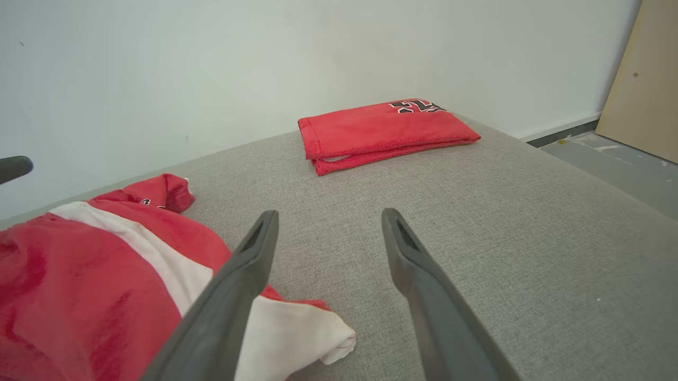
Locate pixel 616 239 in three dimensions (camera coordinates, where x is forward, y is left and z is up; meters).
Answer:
(0.188, -0.213, -0.023)

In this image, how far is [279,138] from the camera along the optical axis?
440 millimetres

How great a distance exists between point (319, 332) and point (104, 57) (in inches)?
25.48

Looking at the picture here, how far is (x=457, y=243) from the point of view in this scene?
0.680 feet

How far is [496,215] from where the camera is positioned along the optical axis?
225 millimetres

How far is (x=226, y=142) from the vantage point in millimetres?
601

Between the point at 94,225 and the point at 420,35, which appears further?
the point at 420,35

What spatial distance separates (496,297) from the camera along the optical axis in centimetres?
16.9

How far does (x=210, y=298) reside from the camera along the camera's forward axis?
0.069 metres

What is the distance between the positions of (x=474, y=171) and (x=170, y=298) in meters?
0.294

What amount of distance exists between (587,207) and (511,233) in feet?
0.264

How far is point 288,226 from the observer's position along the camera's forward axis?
24.6cm

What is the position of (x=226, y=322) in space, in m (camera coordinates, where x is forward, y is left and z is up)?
(0.066, 0.029, -0.029)

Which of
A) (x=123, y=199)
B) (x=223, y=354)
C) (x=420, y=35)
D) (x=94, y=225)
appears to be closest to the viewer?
(x=223, y=354)

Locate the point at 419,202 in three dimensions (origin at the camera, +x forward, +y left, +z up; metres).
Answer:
(0.247, -0.077, 0.007)

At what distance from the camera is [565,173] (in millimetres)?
258

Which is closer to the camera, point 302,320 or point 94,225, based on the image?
point 302,320

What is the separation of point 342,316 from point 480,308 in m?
0.090

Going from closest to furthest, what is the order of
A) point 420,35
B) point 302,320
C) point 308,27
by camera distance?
point 302,320 < point 308,27 < point 420,35

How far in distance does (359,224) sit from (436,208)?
73 mm

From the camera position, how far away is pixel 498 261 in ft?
0.624

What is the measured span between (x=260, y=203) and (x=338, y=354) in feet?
0.579

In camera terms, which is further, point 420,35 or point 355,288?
point 420,35
